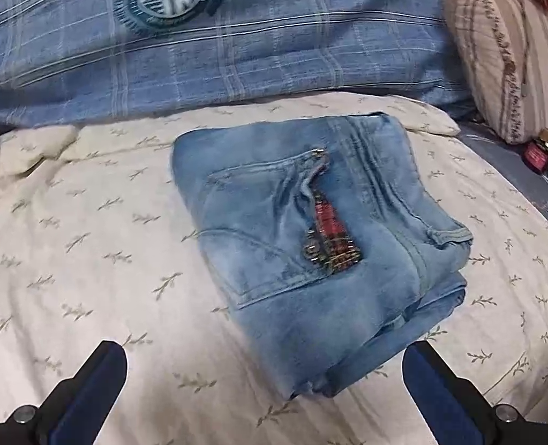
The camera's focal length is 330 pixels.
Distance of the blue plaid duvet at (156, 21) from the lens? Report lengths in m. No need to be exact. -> Approx. 0.37 m.
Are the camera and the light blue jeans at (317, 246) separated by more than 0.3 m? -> No.
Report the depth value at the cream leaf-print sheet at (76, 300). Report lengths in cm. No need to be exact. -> Approx. 22 cm.
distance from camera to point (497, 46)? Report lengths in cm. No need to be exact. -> Approx. 42 cm.
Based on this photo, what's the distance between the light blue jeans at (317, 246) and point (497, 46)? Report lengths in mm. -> Approx. 536 mm.
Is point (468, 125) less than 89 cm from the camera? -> Yes.
